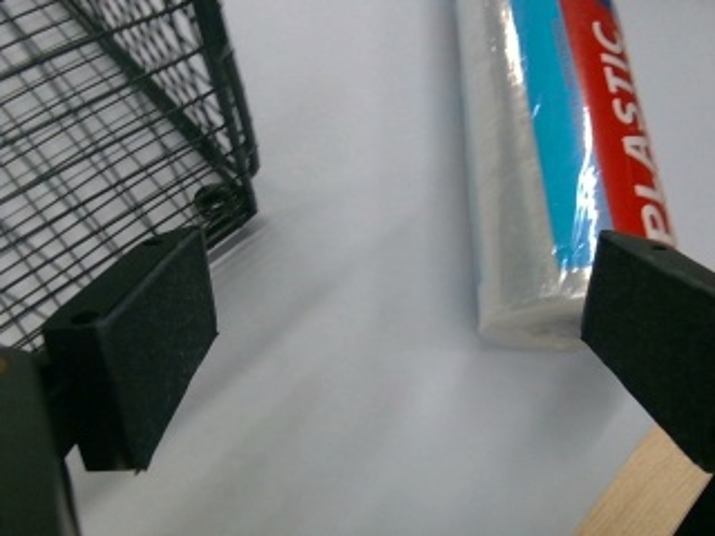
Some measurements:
Depth to the spot at 537,311, please. (in inches) Answer in JSON.
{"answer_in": 5.3}

I'd like the distance from the camera to the spot at 704,441. (in inches) Answer in JSON.
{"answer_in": 2.8}

If I'm looking through this camera, how far away is the spot at 392,391? (in inches) Answer in JSON.
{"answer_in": 6.5}

which is nearer, the spot at 177,420 or the spot at 586,222
Answer in JSON.
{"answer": "spot at 586,222"}

What's the distance to the spot at 709,427 from the camera position? (in inches) Answer in JSON.
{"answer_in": 2.7}

camera to the spot at 445,307 distance pls
(in inches) Answer in JSON.
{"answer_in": 7.1}

